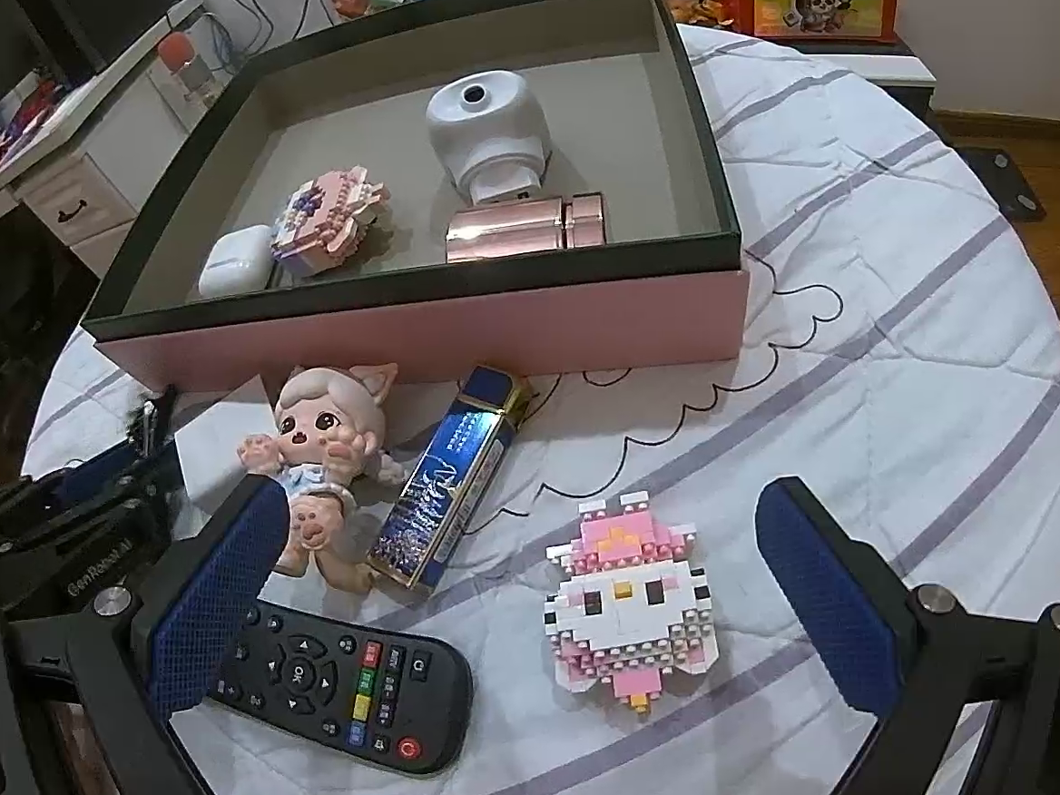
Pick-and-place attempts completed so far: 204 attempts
Q: If you measured from the camera, would the white round gadget at 489,127 or the black remote at 339,682 be closer? Reply in plain English.
A: Comparing the white round gadget at 489,127 with the black remote at 339,682, the nearer to the camera is the black remote.
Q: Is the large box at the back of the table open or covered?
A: It is open, with its contents showing.
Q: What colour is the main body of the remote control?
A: Black.
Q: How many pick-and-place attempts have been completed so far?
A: So far, 204 attempts have been completed.
Q: What distance is the white earbud case at 237,261 from the camera at (inches)? Reply in plain English.
A: Looking through the camera, the white earbud case at 237,261 is about 9.7 inches away.
Q: Depth-wise, the long blue case at 451,485 or the pink block toy at 334,224: which comes first? Reply in plain English.
A: Comparing the long blue case at 451,485 with the pink block toy at 334,224, the nearer to the camera is the long blue case.
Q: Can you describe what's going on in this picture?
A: A gripper with two jaws is held over a table with a striped white cover, where a doll, a remote control, a slim shiny pack and a brick-built character sit in front of a box holding a few more items.
Q: Next, the distance between the white round gadget at 489,127 and the little doll at 319,456. I need it in inches. Reply in plain English.
A: Between the white round gadget at 489,127 and the little doll at 319,456, the distance is 5.5 inches.
